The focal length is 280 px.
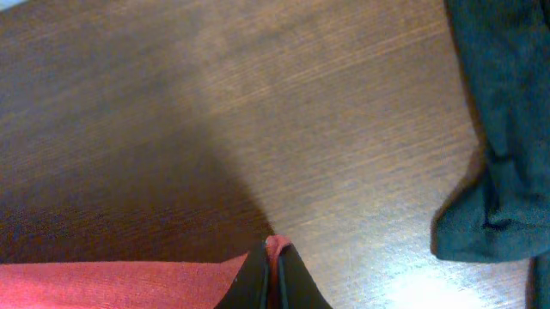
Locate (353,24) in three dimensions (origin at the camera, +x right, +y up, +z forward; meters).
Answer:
(0.064, 0.102, 0.218)

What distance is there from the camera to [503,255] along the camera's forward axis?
0.20 m

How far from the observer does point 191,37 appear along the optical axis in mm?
225

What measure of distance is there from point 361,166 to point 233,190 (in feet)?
0.34

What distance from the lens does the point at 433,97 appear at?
213 millimetres

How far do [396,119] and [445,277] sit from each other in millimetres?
126

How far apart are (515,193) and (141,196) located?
0.919 feet

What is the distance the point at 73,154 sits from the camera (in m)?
0.23

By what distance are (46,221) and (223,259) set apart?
0.15m

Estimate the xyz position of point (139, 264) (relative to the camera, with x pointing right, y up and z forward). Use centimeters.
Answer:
(-10.6, -8.9, 22.1)

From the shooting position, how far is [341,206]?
0.22 meters

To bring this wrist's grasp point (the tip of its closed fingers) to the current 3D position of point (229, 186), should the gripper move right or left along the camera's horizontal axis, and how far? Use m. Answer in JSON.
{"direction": "left", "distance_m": 0.034}

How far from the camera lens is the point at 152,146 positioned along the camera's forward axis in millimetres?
226

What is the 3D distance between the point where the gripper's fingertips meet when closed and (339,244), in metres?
0.14

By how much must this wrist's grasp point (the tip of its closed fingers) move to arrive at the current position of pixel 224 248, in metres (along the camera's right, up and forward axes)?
(-0.038, -0.041, 0.127)

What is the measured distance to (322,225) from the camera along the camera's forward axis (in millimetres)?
217

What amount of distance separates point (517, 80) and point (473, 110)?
3.2 cm

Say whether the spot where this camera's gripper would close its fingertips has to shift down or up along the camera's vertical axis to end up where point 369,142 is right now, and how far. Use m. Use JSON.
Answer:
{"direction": "up", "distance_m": 0.044}

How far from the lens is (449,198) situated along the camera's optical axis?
0.21 meters

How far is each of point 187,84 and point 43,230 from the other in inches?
6.79

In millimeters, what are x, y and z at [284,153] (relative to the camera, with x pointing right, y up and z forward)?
(9, 0, 220)

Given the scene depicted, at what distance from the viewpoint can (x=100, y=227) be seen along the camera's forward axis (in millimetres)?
228
